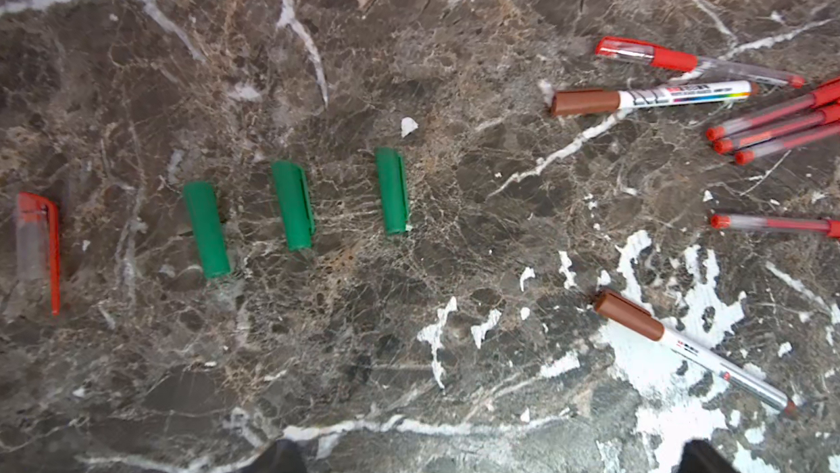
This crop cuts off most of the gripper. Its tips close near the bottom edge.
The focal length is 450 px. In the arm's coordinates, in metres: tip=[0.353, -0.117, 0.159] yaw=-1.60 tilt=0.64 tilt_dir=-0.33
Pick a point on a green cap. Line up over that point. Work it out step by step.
Green cap: at (392, 185)
Spot straight below the gripper: (417, 352)
Offset right in the image ≈ -0.015 m
Offset up in the image ≈ 0.081 m
Image right, in the arm's axes = (cos(yaw), sin(yaw)) = (cos(-1.60), sin(-1.60)) = (-0.029, -1.000)
Image up, in the arm's axes = (-sin(yaw), cos(yaw)) = (1.000, -0.029)
Move = offset right × image right + offset up × image up = -0.015 × (-0.029, -1.000) + 0.081 × (1.000, -0.029) = (0.081, 0.013) m
Goal = tip + move = (0.353, -0.117) + (0.081, 0.013) = (0.434, -0.104) m
Distance to move = √(0.081² + 0.013²) = 0.082 m
Already lined up (within 0.02 m)? 0.082 ≥ 0.02, so no
